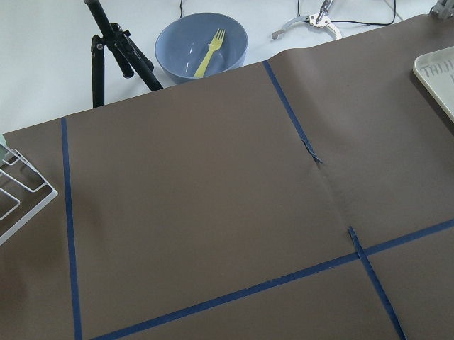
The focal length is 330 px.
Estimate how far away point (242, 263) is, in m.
0.465
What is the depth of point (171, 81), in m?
0.742
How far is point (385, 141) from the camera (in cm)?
53.8
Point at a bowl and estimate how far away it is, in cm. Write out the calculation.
Location: (181, 44)
Edge pixels: (157, 57), (245, 32)
Span in the image = √((245 - 157)² + (57 - 32)²) = 91 px
True span ≈ 19.2 cm
Distance = focal length · true span / span in the image = 330 · 19.2 / 91 = 69.6 cm
